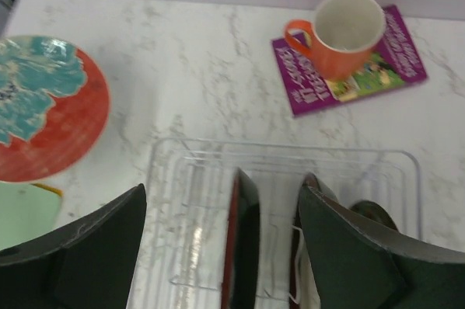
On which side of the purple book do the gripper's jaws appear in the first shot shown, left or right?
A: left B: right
A
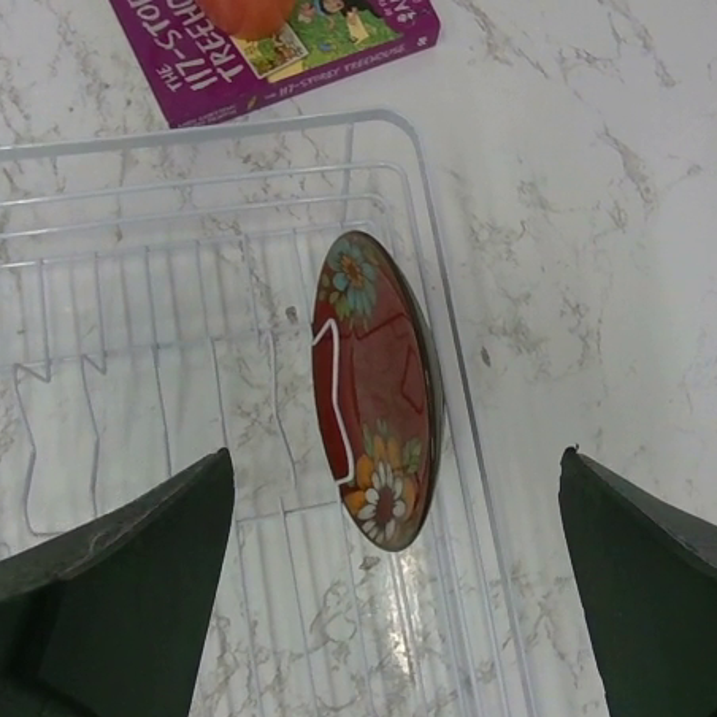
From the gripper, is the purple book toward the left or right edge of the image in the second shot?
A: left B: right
A
